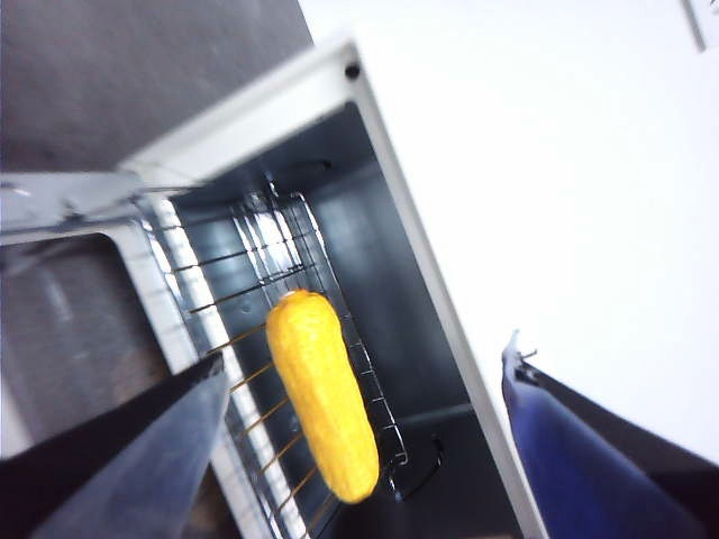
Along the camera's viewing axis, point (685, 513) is 2.1 in out.
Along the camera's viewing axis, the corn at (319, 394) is 11.5 in out.
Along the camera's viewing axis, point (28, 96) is 11.7 in out.
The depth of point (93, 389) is 11.0 in.
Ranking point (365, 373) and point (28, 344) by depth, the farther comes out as point (365, 373).
